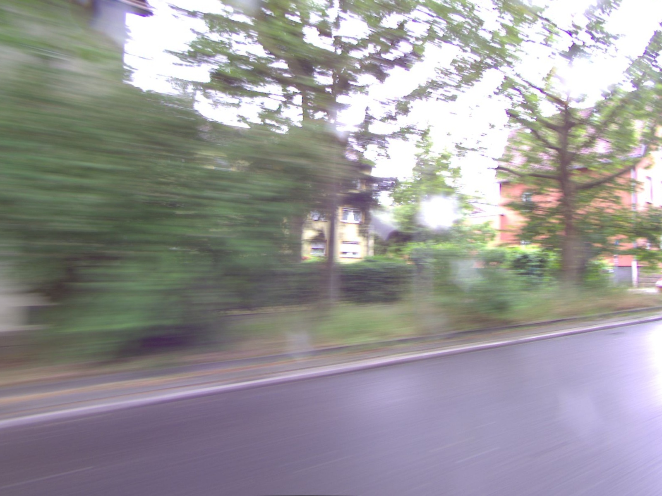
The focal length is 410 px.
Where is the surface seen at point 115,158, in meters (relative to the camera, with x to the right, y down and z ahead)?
(-2.17, -0.86, 3.98)

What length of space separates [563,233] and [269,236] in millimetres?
9864

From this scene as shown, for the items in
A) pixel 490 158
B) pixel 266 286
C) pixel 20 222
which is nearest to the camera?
pixel 20 222

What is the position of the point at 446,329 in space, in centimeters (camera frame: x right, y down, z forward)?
(198, 134, 712)

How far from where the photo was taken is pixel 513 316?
27.1 ft

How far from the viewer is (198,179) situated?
453 cm

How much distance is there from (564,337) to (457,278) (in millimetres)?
2045

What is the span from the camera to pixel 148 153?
4173mm

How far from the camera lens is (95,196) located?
385 cm

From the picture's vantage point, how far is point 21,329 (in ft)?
28.3

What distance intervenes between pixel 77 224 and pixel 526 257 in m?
20.6

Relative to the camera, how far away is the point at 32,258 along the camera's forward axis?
360 centimetres

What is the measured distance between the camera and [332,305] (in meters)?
6.89

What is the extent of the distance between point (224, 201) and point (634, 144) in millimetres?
13807

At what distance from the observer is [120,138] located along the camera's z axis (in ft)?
13.7

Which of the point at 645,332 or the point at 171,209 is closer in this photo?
the point at 171,209

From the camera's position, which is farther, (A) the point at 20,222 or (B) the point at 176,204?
(B) the point at 176,204

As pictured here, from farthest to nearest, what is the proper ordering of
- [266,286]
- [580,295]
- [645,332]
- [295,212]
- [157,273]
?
[580,295], [645,332], [295,212], [266,286], [157,273]

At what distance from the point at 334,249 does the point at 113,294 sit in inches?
155

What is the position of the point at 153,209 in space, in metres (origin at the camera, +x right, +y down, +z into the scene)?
(-1.86, -0.39, 4.17)

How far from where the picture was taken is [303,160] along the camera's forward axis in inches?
217

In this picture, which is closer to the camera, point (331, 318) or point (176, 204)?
point (176, 204)

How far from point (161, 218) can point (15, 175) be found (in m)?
1.33
